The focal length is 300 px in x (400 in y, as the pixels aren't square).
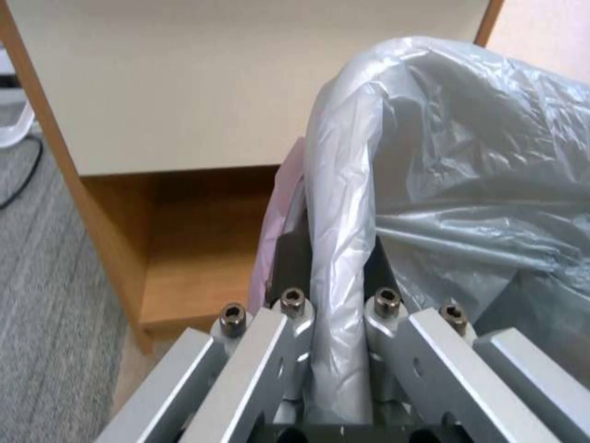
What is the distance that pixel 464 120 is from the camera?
0.455ft

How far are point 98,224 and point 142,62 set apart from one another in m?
0.155

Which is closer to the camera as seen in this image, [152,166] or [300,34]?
[300,34]

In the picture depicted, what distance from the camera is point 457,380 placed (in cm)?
6.6

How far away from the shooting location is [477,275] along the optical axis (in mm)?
188

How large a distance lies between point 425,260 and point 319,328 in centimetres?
11.7

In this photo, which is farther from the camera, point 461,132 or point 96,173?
point 96,173

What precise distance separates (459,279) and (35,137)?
91.9 cm

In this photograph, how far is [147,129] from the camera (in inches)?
9.91

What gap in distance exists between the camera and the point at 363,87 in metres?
0.114

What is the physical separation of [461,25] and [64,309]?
62.8cm

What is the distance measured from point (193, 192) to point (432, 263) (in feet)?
1.580

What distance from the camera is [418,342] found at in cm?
7.9

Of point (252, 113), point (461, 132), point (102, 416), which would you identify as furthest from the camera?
point (102, 416)

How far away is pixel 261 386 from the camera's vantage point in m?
0.073

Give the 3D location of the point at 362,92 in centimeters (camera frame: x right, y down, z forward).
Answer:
(2.5, -3.7, 11.3)

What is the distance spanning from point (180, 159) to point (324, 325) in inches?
8.85

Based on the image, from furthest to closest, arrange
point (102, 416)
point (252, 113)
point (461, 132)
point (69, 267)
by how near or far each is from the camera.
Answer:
1. point (69, 267)
2. point (102, 416)
3. point (252, 113)
4. point (461, 132)

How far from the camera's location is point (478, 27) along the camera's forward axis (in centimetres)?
25.3

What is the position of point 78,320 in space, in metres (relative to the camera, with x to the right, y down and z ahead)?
(-0.358, 0.123, 0.492)

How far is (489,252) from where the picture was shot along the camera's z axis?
178mm

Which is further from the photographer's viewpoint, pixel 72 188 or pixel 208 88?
pixel 72 188

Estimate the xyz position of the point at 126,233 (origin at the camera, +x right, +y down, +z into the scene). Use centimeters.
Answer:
(-22.0, 1.2, 38.9)
